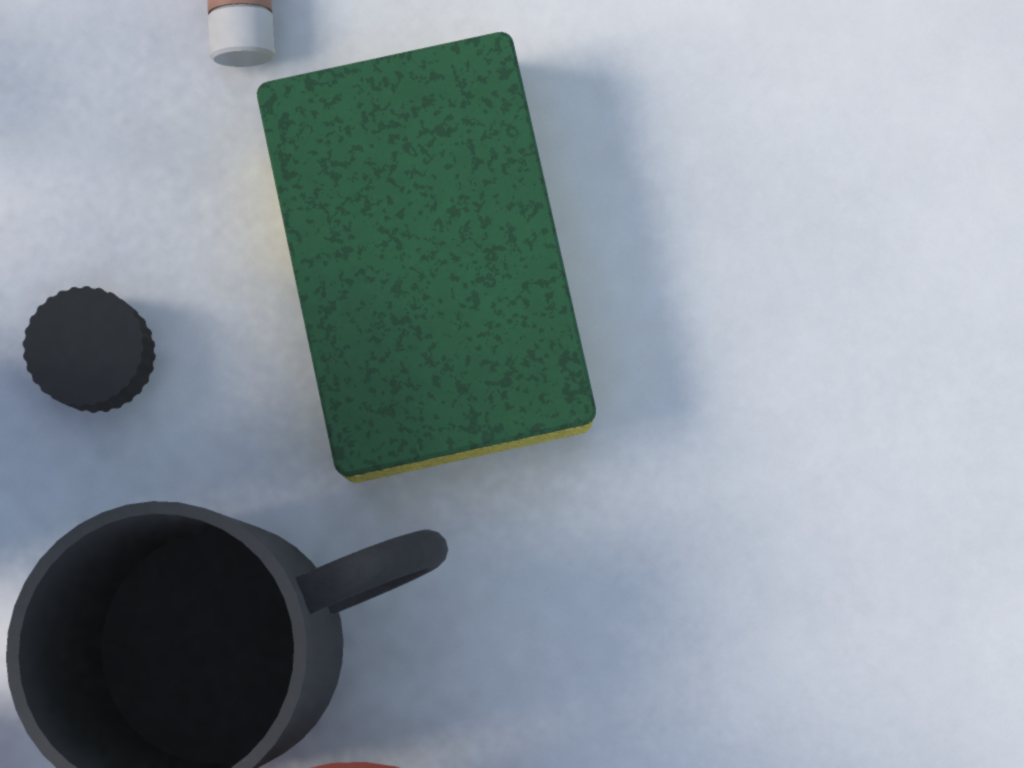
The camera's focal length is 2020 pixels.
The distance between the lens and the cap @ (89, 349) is 0.566 m.
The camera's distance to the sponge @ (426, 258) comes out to 0.555 m.
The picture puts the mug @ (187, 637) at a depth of 0.572 m.
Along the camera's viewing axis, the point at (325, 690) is 0.542 m out.
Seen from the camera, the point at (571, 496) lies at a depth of 0.580 m.
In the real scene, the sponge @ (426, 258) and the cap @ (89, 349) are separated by 0.099 m, point to point.
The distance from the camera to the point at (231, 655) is 0.571 m.
